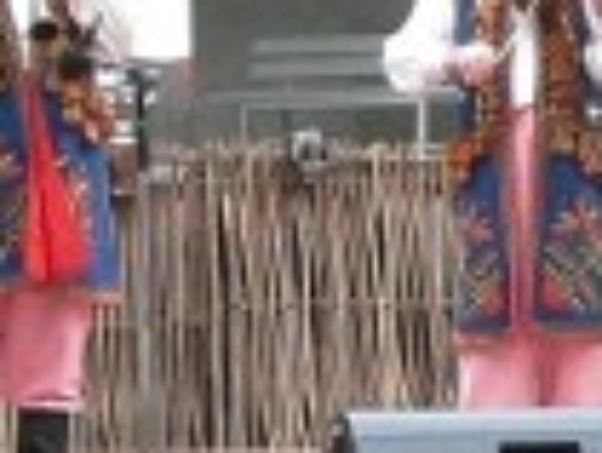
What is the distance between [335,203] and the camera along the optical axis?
48.0 ft

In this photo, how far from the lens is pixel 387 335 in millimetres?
14691

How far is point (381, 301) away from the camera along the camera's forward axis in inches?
578

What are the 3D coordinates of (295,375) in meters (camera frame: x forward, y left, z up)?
(14.63, 0.02, -0.40)

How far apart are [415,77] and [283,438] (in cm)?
472

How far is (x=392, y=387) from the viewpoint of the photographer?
48.1ft

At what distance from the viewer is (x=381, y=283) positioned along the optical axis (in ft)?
48.2

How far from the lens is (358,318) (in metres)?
14.7

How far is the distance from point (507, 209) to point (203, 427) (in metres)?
4.53

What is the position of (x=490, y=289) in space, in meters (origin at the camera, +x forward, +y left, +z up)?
(10.16, -0.36, -0.12)

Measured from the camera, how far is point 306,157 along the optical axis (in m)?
14.4

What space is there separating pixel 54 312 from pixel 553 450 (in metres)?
2.34

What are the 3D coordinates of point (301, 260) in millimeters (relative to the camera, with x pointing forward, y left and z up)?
(14643, 0, -93)

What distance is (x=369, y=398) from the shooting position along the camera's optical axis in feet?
48.1
